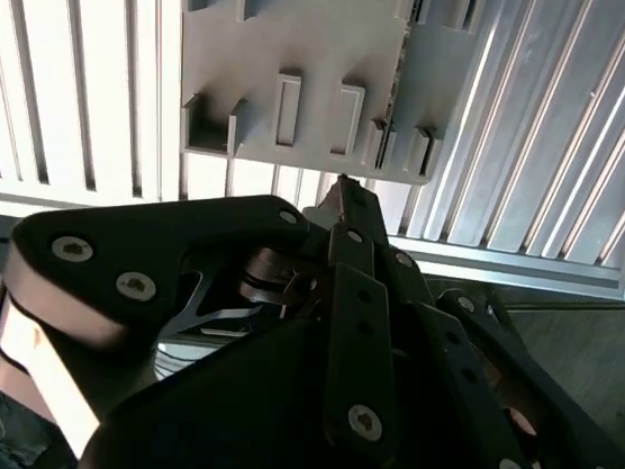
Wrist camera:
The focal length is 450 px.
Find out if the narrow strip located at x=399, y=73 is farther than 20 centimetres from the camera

yep

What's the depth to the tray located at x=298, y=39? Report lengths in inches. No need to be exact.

13

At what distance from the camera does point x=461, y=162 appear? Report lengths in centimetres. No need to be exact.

37

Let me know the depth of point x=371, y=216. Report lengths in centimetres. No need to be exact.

15

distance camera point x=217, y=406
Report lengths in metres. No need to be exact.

0.07

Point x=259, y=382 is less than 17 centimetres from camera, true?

yep

